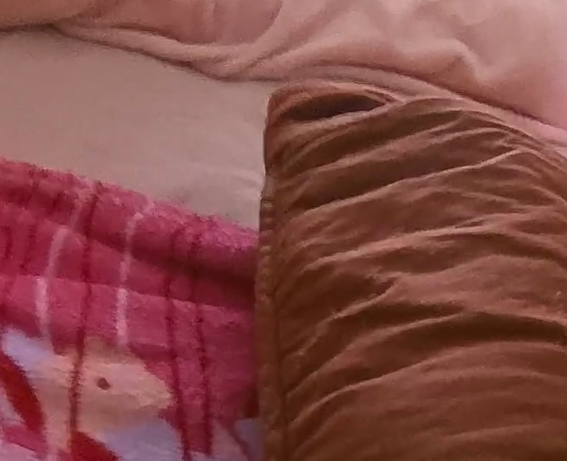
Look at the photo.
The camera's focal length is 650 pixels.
rust-brown garment visible? Answer in JSON. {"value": true}
Check which of pixel (268, 78) and pixel (161, 116) is farther from the camera. Answer in JSON. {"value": "pixel (268, 78)"}
How much extra depth does pixel (85, 261) have over pixel (314, 287)? Use metres. Roughly is fine. Answer in JSON. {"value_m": 0.11}
